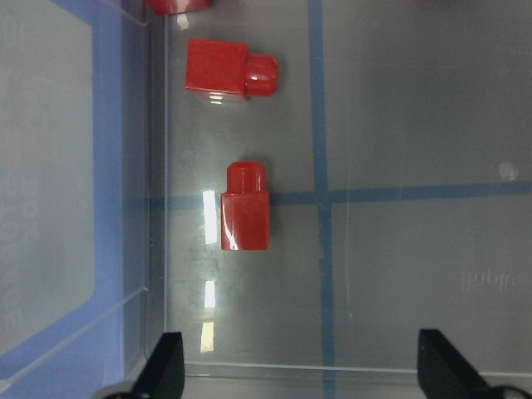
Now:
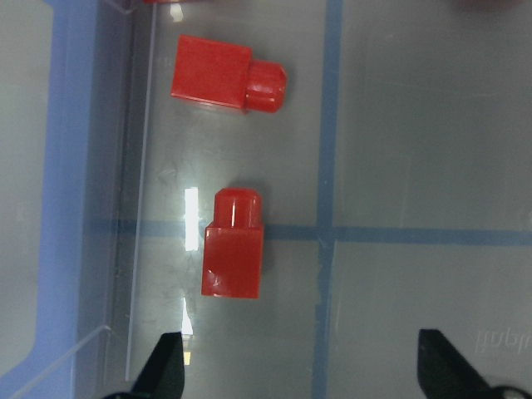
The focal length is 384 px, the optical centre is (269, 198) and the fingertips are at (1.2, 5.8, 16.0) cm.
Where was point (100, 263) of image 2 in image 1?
[137, 234]
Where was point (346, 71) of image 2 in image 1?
[329, 57]
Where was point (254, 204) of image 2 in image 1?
[260, 173]
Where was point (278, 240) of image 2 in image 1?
[282, 206]
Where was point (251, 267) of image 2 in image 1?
[261, 224]
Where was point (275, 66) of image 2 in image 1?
[267, 58]
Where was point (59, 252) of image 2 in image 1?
[107, 221]
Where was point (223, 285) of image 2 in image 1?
[238, 240]
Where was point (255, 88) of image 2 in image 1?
[252, 77]
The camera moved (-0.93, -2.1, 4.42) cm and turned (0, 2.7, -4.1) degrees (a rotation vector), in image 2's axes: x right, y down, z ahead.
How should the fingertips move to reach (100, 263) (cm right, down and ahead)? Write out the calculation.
Same point in image 1: (137, 234)
Lens distortion: small
Without the rotation = (137, 234) rotated by (0, -2.7, 4.1) degrees = (114, 224)
Shift in y = 224 − 263 = -39 px
Pixels from centre = 224 − 198 = 26 px
Depth = (focal length × move down − pixels from centre × move ahead) / shift = (384 × (-2.1) − 26 × 4.42) / (-39) = (-806.4 − 114.92) / (-39) = -921.32 / (-39) = 23.6 cm
Right of the camera = (x − centre x) × depth / focal length = (100 − 269) × 23.6 / 384 = -10.4 cm
Down from the camera = (y − centre y) × depth / focal length = (263 − 198) × 23.6 / 384 = 4.0 cm
From the fingertips = (right, down, depth) − fingertips = (-10.4, 4.0, 23.6) − (1.2, 5.8, 16.0) = (-11.6, -1.8, 7.6) cm
Between the fingers? no
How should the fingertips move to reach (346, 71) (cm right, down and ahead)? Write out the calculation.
Same point in image 1: (329, 57)
Lens distortion: small
Without the rotation = (329, 57) rotated by (0, -2.7, 4.1) degrees = (320, 62)
Shift in x = 320 − 346 = -26 px
Pixels from centre = 320 − 269 = 51 px
Depth = (focal length × move right − pixels from centre × move ahead) / shift = (384 × (-0.93) − 51 × 4.42) / (-26) = (-357.12 − 225.42) / (-26) = -582.54 / (-26) = 22.4 cm
Right of the camera = (x − centre x) × depth / focal length = (346 − 269) × 22.4 / 384 = 4.5 cm
Down from the camera = (y − centre y) × depth / focal length = (71 − 198) × 22.4 / 384 = -7.4 cm
From the fingertips = (right, down, depth) − fingertips = (4.5, -7.4, 22.4) − (1.2, 5.8, 16.0) = (3.3, -13.2, 6.4) cm
Between the fingers? no
